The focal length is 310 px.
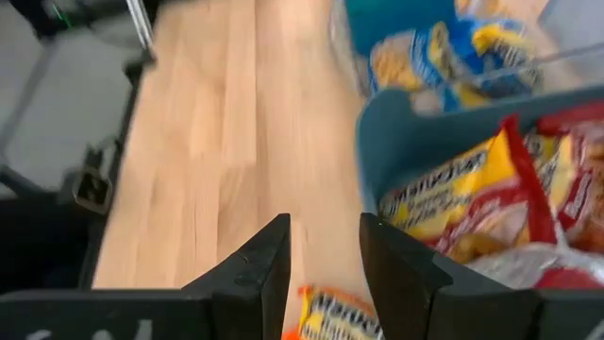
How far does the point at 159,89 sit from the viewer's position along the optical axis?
0.480 meters

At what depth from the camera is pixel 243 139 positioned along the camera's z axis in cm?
39.0

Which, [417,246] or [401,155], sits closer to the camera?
[417,246]

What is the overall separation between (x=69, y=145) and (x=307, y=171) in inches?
76.97

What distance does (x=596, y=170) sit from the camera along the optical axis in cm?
22.9

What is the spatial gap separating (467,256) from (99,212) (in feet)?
1.288

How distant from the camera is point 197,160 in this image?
0.392 meters

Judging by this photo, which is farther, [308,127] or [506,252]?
[308,127]

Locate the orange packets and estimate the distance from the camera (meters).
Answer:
(330, 316), 0.238 meters

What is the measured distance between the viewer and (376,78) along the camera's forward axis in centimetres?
33.6

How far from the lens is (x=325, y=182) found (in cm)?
33.6

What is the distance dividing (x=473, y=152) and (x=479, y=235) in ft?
0.193

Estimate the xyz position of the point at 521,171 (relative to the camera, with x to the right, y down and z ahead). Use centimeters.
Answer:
(15.2, 0.0, 20.7)

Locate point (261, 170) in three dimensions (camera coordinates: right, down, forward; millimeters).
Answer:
(-44, -2, 362)

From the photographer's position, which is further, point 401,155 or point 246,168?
point 246,168

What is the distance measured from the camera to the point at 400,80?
317 mm

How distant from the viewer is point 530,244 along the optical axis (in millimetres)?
197

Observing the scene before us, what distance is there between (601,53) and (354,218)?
10.68 inches
